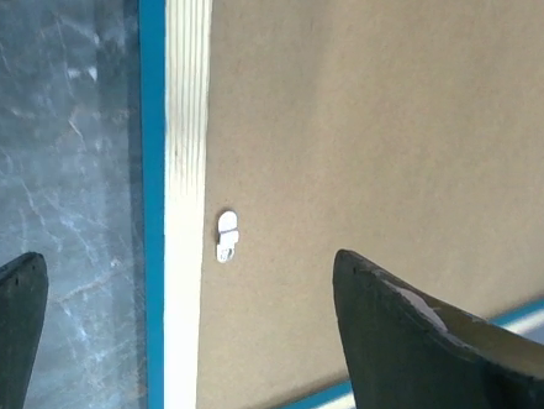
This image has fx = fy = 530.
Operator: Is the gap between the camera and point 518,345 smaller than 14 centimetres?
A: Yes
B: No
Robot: A
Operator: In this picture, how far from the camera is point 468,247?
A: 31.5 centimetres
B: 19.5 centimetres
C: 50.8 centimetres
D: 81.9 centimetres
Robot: A
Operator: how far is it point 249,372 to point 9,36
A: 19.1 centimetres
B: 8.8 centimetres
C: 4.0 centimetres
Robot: A
